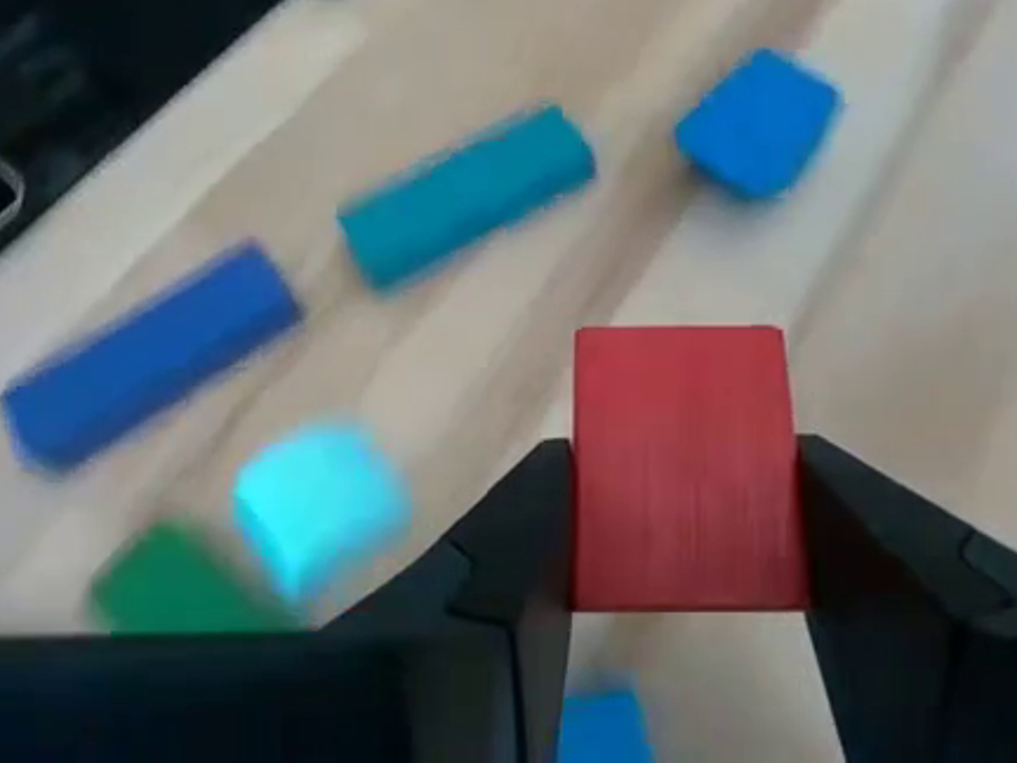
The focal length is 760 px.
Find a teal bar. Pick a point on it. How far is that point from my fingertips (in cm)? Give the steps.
Where the fingertips would meet: at (677, 472), depth ≈ 10.9 cm
Teal bar: at (464, 194), depth ≈ 21.3 cm
Forward = object depth − fingertip depth = 21.3 − 10.9 = 10.4 cm
Right of the fingertips ≈ -4.9 cm
Down from the fingertips ≈ -6.0 cm
Straight-line distance = √(forward² + right² + down²) = √(10.4² + (-4.9)² + (-6.0)²) = 13.0 cm
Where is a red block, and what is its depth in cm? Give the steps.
Position in the image: (681, 469)
Opposite edges: (689, 328), (689, 611)
Size in pixels = 611 − 328 = 283 px
True size ≈ 3.7 cm
Depth = focal length × true size ÷ size in pixels = 760 × 3.7 ÷ 283 = 9.9 cm
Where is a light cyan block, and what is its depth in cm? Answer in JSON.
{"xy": [318, 500], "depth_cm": 17.0}
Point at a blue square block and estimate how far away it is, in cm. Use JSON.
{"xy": [756, 116], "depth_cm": 21.0}
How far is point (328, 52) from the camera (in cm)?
27.2
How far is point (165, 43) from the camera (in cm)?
28.4
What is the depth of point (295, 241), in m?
0.230
